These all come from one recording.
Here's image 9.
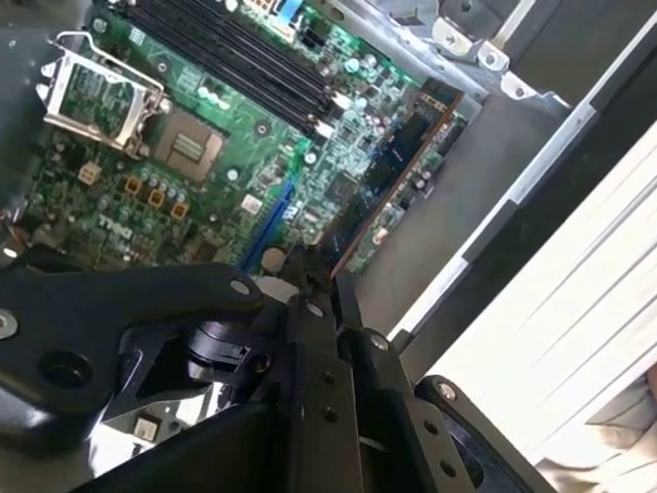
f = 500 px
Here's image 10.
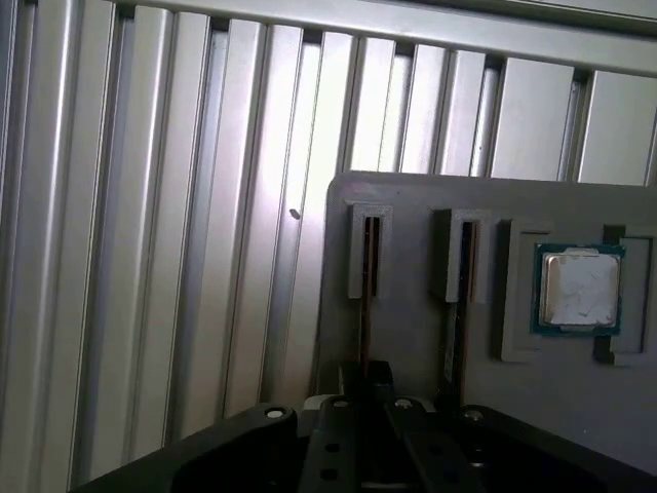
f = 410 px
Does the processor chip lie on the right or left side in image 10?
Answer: right
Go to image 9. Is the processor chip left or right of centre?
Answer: left
